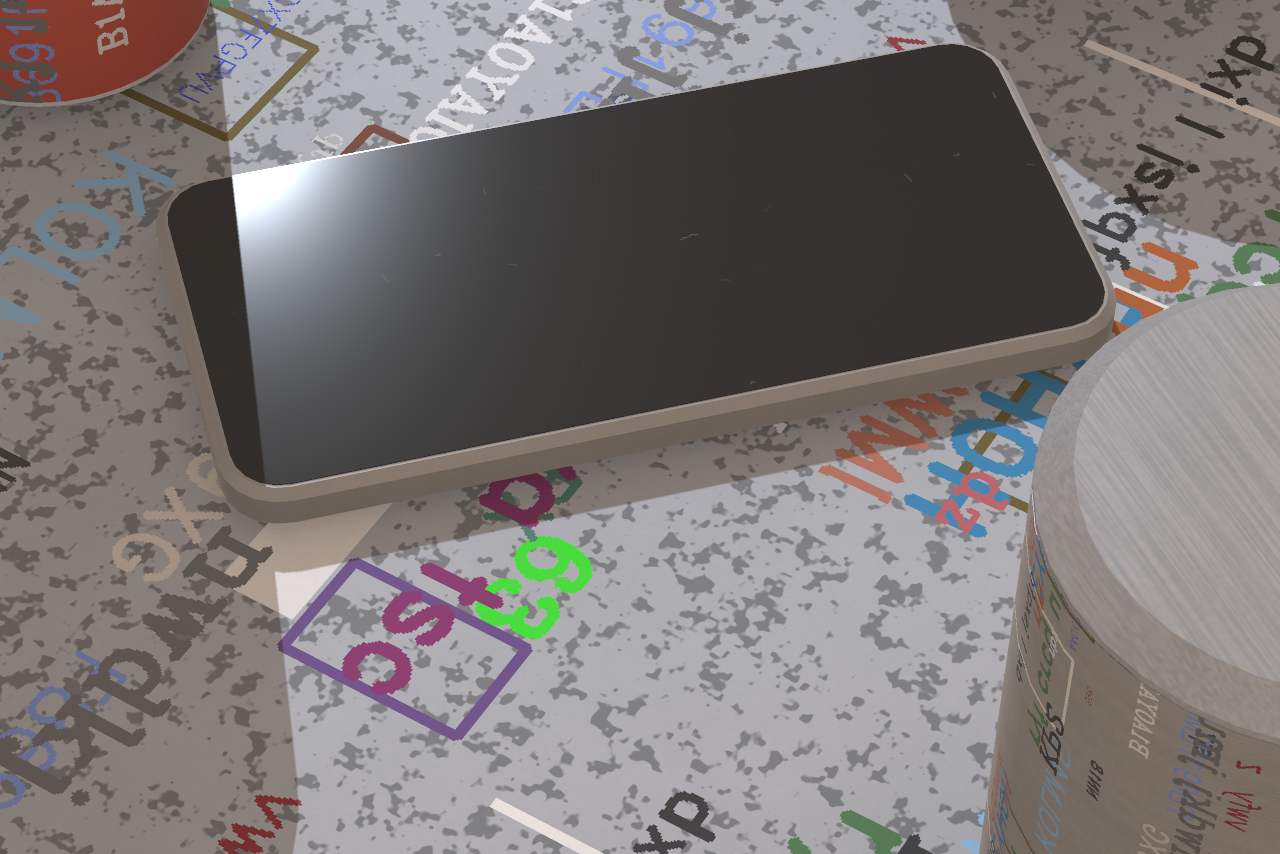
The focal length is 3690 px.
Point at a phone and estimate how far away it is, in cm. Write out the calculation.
Pixel: (624, 280)
Endpoints: (188, 363), (1063, 185)
Size in the image = √((1063 - 188)² + (363 - 185)²) = 893 px
Physical size ≈ 14.1 cm
Distance from the camera = focal length · physical size / size in the image = 3690 · 14.1 / 893 = 58.3 cm
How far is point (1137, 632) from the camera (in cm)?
38.7
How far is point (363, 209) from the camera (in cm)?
58.2
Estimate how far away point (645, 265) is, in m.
0.575
